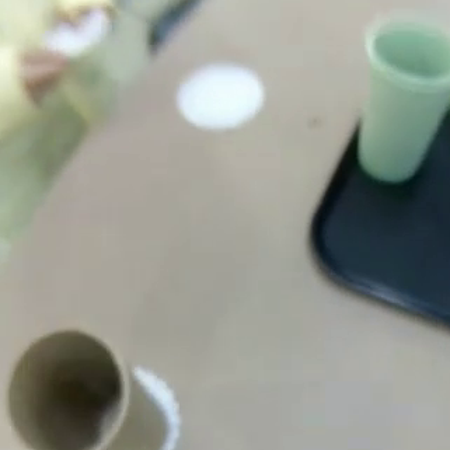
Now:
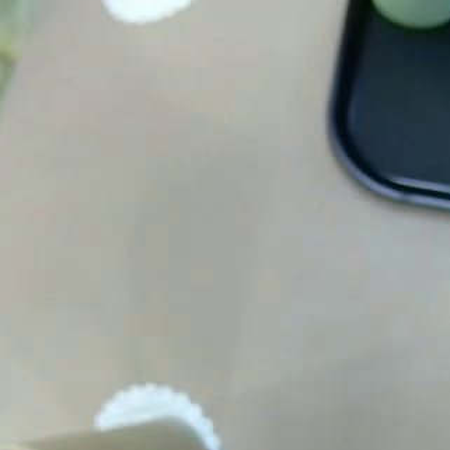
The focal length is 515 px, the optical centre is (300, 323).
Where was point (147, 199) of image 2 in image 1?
[178, 251]
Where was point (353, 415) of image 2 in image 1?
[288, 426]
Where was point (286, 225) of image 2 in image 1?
[270, 290]
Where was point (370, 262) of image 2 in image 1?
[321, 326]
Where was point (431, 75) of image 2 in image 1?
[387, 215]
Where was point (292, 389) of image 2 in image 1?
[249, 399]
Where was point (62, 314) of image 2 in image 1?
[91, 313]
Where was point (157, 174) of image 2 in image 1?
[189, 237]
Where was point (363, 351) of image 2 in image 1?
[304, 383]
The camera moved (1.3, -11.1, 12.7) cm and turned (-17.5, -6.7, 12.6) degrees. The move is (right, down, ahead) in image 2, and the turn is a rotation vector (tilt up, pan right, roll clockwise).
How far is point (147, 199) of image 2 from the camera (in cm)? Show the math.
In image 1: (178, 251)
Lens distortion: too large to triangulate
Depth ≈ 34.4 cm
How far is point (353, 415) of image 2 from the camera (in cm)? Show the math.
In image 1: (288, 426)
Lens distortion: small
With the camera's turn undone = (288, 426) rotated by (17.5, 6.7, -12.6) degrees = (353, 262)
Parallax in y = 262 - 415 = -153 px
Pixels from centre = 262 - 323 = -61 px
Depth = (focal length × move down - pixels from centre × move ahead) / parallax = (515 × (-11.1) - (-61) × 12.7) / (-153) = (-5716.5 - (-774.7)) / (-153) = -4941.8 / (-153) = 32.3 cm
